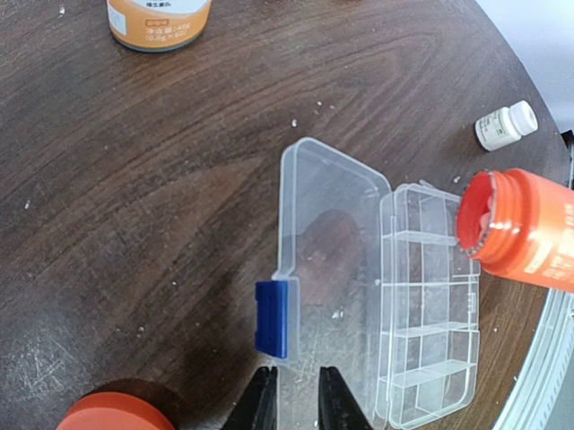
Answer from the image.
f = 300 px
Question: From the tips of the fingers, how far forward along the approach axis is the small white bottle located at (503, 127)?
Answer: Approximately 14.3 cm

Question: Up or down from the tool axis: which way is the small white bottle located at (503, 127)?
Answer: Up

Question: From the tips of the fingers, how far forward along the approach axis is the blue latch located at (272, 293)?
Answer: Approximately 1.2 cm

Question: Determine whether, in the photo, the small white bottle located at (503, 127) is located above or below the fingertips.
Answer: Above

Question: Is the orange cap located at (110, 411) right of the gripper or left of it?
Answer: Left

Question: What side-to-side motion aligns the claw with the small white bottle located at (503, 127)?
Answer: 16.1 cm to the right

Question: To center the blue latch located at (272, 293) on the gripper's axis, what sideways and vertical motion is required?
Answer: 0.8 cm to the left / 2.9 cm up

